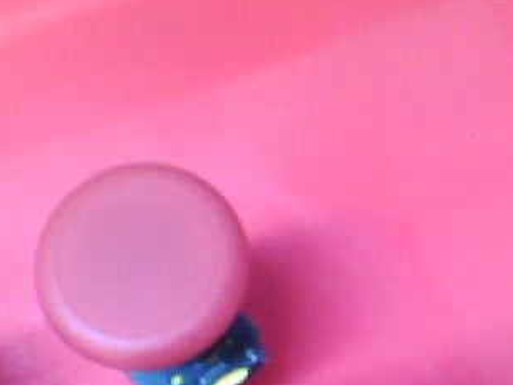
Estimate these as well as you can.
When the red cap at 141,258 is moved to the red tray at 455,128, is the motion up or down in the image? Up
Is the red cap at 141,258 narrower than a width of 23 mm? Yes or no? No
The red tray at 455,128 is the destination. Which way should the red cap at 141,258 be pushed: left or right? Right
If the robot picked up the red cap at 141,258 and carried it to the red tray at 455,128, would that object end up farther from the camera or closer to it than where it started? Farther
